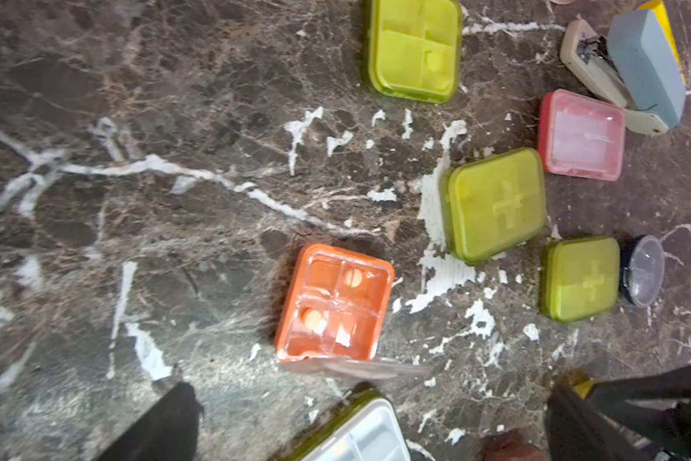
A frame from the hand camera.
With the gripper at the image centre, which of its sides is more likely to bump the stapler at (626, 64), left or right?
right
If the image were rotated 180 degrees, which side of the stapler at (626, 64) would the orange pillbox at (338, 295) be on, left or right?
right
